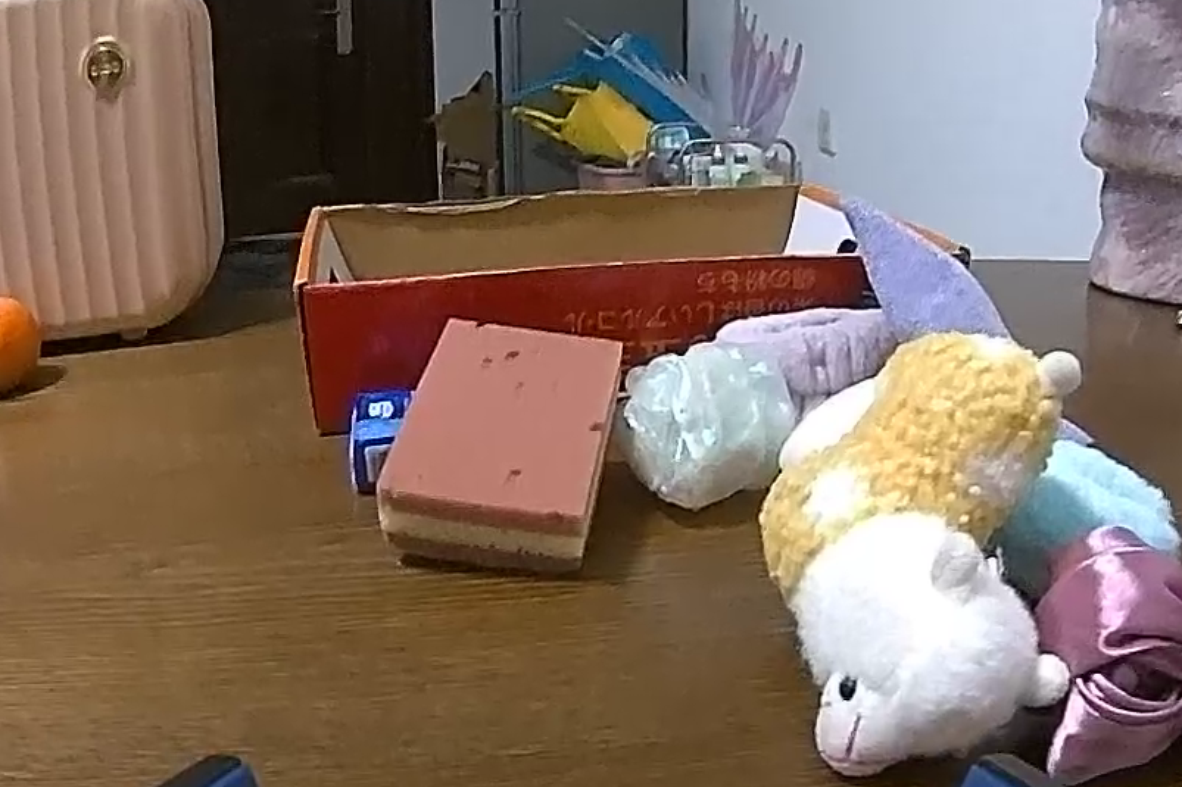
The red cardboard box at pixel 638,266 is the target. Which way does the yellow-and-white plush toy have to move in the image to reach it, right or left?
left
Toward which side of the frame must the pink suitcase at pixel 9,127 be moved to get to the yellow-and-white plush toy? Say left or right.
right
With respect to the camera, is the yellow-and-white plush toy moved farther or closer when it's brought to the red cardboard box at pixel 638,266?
farther
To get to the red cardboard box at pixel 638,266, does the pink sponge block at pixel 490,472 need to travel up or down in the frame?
up
